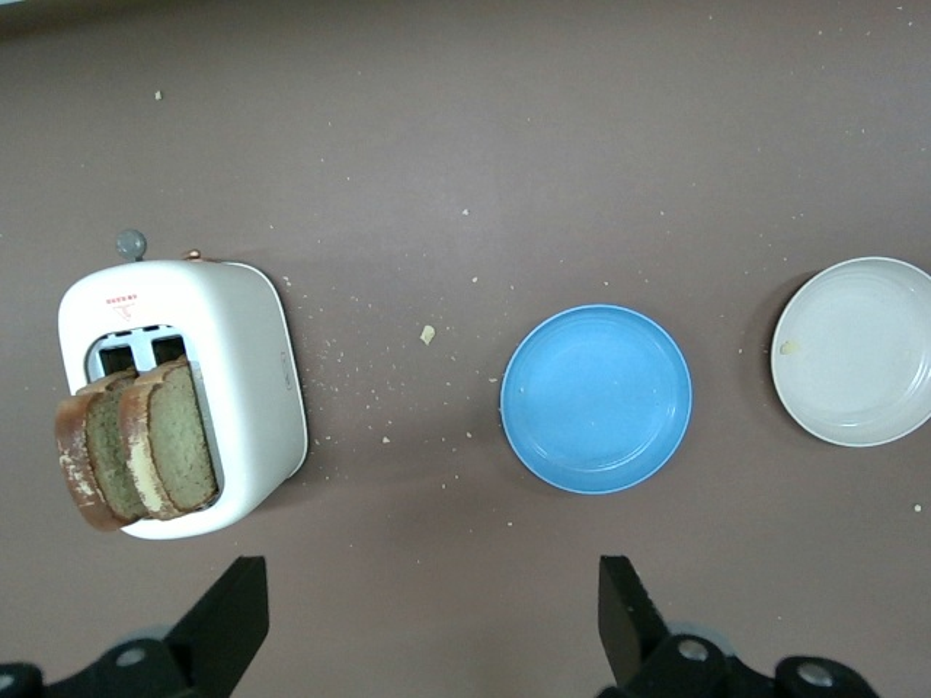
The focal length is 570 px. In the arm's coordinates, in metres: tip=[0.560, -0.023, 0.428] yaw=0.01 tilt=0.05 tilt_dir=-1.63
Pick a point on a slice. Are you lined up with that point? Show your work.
Slice: pixel (89, 439)
Going straight down, the gripper lands at: (462, 359)
Offset right in the picture ≈ -0.243 m
Offset up in the picture ≈ -0.019 m
Picture right, in the arm's axes = (cos(yaw), sin(yaw)) = (cos(0.01), sin(0.01)) = (1.000, 0.010)
Picture up, in the arm's axes = (-sin(yaw), cos(yaw)) = (-0.010, 1.000)
Move = offset right × picture right + offset up × picture up = -0.243 × (1.000, 0.010) + (-0.019) × (-0.010, 1.000) = (-0.243, -0.021) m
Goal = tip + move = (0.560, -0.023) + (-0.243, -0.021) = (0.317, -0.044) m
Length of the move = √((-0.243)² + (-0.021)²) = 0.244 m
Lined up (within 0.02 m)? 0.244 ≥ 0.02, so no
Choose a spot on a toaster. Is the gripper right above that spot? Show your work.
Toaster: pixel (140, 313)
Going straight down, the gripper lands at: (462, 359)
Offset right in the picture ≈ -0.241 m
Offset up in the picture ≈ 0.061 m
Picture right, in the arm's axes = (cos(yaw), sin(yaw)) = (cos(0.01), sin(0.01)) = (1.000, 0.010)
Picture up, in the arm's axes = (-sin(yaw), cos(yaw)) = (-0.010, 1.000)
Move = offset right × picture right + offset up × picture up = -0.241 × (1.000, 0.010) + 0.061 × (-0.010, 1.000) = (-0.242, 0.059) m
Goal = tip + move = (0.560, -0.023) + (-0.242, 0.059) = (0.318, 0.036) m
Length of the move = √((-0.242)² + 0.059²) = 0.249 m
Lined up (within 0.02 m)? 0.249 ≥ 0.02, so no
